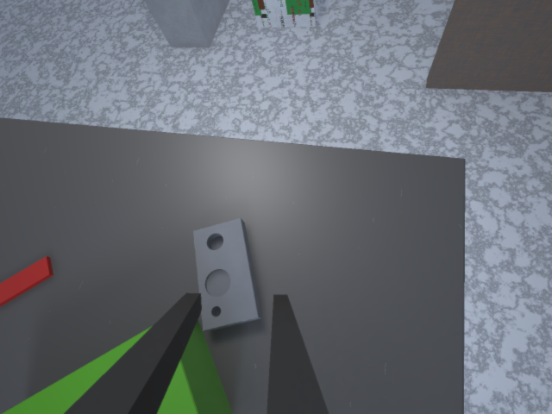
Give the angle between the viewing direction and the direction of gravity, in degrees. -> 25 deg
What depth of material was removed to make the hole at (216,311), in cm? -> 0.9 centimeters
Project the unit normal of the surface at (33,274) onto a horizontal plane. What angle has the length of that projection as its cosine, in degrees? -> 90 deg
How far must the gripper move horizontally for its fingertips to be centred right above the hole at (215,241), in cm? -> 10.4 centimeters
